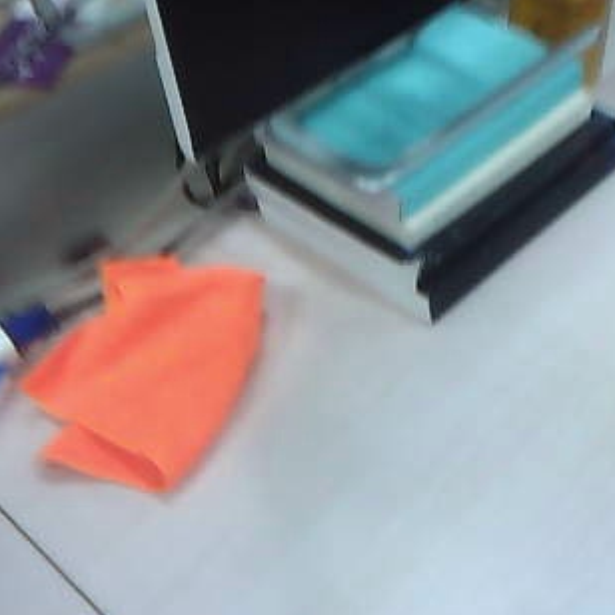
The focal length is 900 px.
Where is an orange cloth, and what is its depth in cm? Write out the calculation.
Position in the image: (144, 380)
Edge pixels: (97, 475), (178, 265)
Apparent span = sqrt((178 - 97)^2 + (475 - 265)^2) = 225 px
Physical span ≈ 17.8 cm
Depth = focal length * physical span / apparent span = 900 * 17.8 / 225 = 71.2 cm
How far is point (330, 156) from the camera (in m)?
0.736
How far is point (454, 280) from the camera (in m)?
0.741
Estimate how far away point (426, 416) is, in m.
0.676
